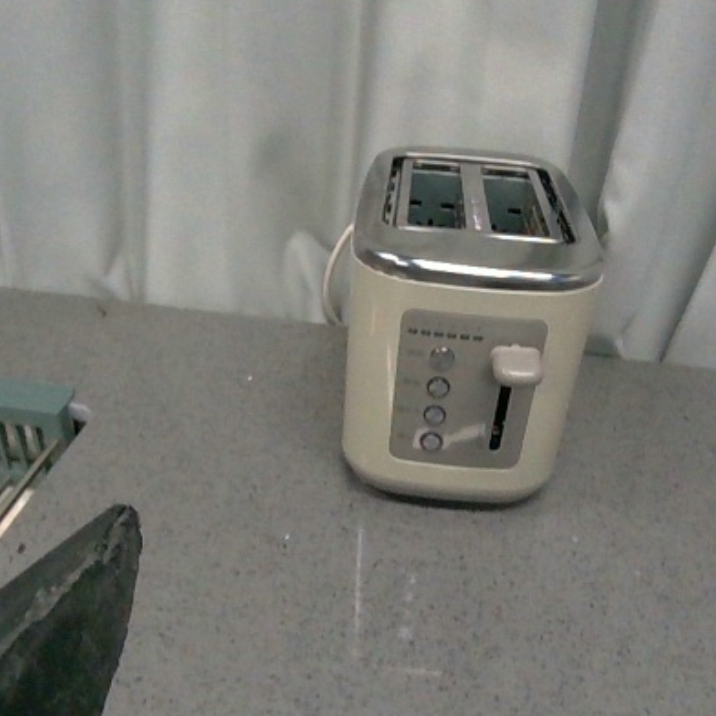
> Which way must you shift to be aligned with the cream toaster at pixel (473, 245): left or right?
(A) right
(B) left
(A)
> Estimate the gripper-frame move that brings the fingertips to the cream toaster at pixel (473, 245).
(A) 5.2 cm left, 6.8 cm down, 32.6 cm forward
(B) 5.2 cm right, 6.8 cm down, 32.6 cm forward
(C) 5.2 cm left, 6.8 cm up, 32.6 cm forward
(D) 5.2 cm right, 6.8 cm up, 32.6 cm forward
(B)
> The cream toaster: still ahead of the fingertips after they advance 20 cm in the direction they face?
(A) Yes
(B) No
(A)
